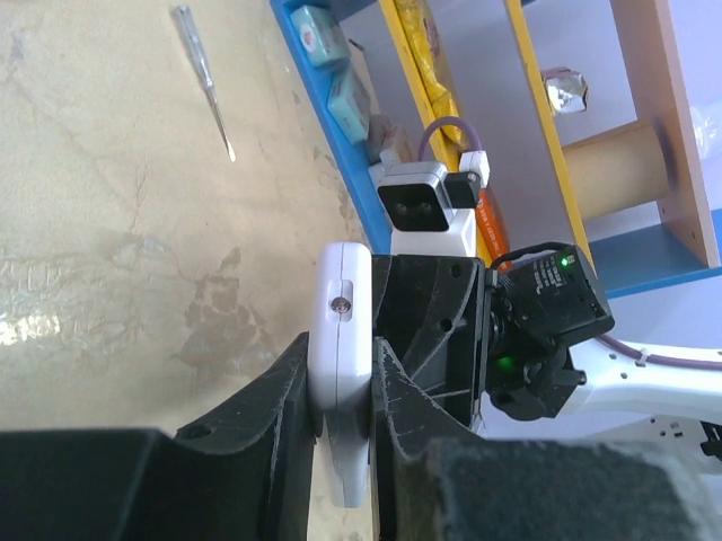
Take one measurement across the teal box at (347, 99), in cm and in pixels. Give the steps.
Physical span ≈ 8.6 cm
Edge pixels: (334, 79), (368, 131)
Span in pixels = √((368 - 334)² + (131 - 79)²) = 62 px
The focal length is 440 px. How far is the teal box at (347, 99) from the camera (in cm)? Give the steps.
Distance from the camera = focal length × physical span / span in pixels = 440 × 8.6 / 62 = 61.0 cm
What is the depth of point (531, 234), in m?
0.85
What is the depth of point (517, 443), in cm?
3.4
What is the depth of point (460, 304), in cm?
24.0
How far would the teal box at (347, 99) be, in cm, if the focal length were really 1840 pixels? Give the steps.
Distance from the camera = focal length × physical span / span in pixels = 1840 × 8.6 / 62 = 255.2 cm
